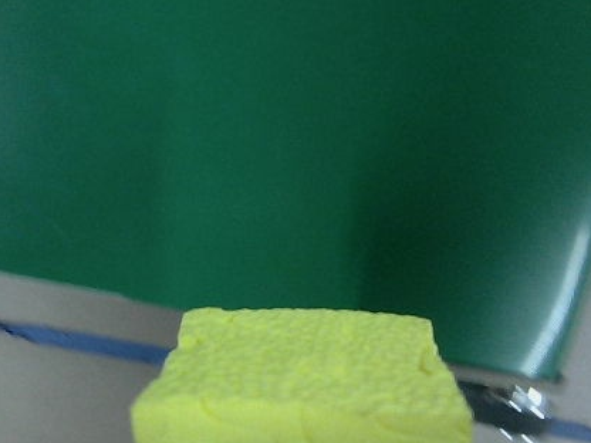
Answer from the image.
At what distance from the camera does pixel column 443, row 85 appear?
It's about 10.0 in away.

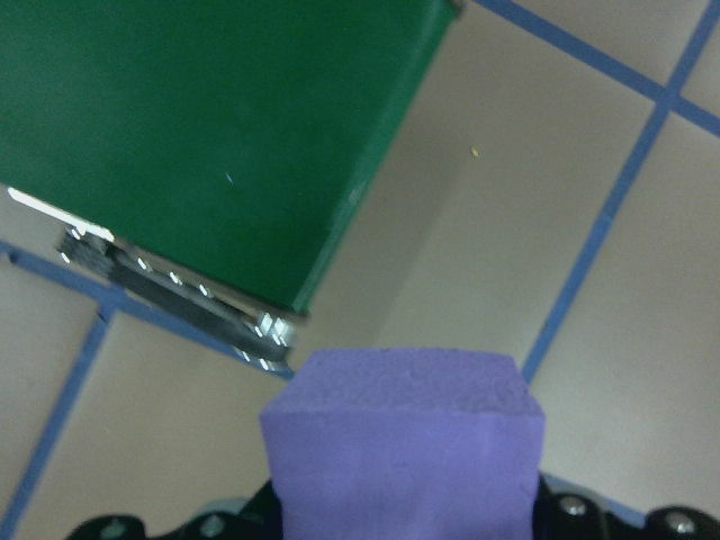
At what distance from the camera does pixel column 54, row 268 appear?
It's about 11.3 in away.

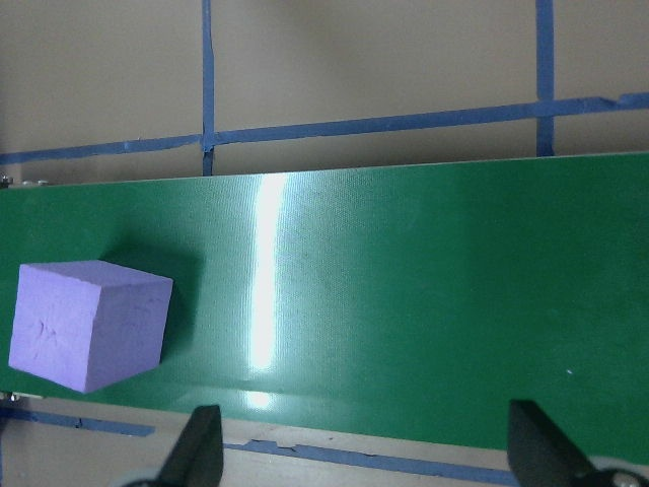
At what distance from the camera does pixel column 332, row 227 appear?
It's about 10.8 in away.

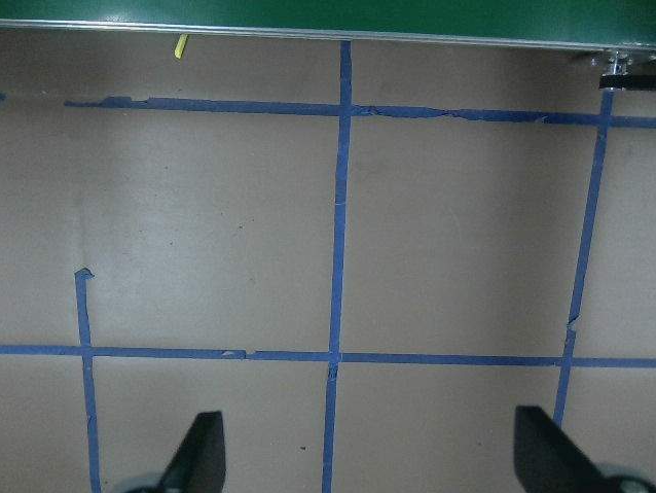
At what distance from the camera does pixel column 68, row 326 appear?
It's about 18.4 in away.

